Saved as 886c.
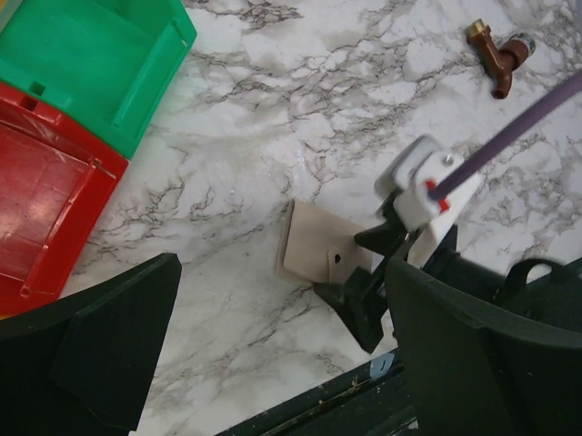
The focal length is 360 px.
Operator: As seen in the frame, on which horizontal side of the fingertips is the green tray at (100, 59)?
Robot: left
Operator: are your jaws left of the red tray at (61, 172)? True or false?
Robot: False
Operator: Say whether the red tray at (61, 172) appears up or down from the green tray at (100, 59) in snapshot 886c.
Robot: down
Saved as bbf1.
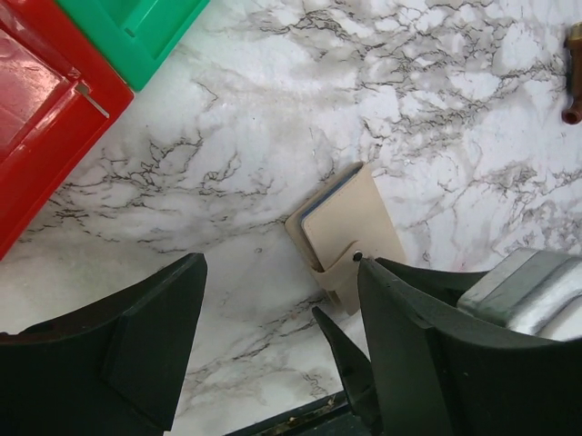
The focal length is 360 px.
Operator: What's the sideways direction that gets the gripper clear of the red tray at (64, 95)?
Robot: right
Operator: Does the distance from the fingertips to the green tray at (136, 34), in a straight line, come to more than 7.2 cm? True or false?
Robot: True
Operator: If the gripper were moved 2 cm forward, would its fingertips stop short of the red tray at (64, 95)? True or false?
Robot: True
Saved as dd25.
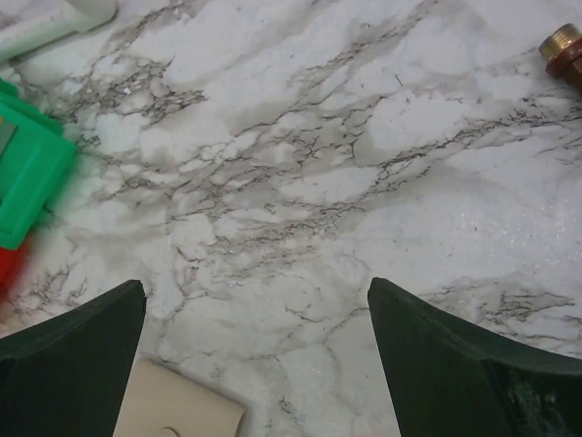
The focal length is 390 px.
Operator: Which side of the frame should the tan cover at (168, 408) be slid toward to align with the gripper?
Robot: right
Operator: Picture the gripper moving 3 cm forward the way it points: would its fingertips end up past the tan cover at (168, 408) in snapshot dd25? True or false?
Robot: True
